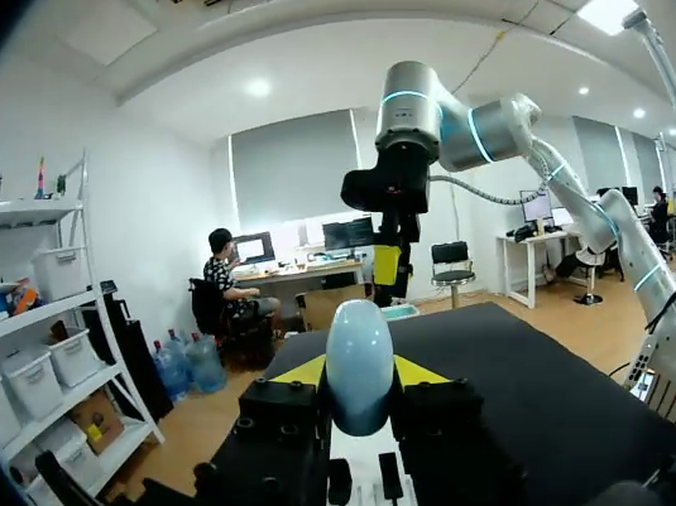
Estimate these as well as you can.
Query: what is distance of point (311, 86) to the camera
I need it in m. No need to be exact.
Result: 2.24 m
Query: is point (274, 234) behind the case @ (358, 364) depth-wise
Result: Yes
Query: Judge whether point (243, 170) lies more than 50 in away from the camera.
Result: Yes
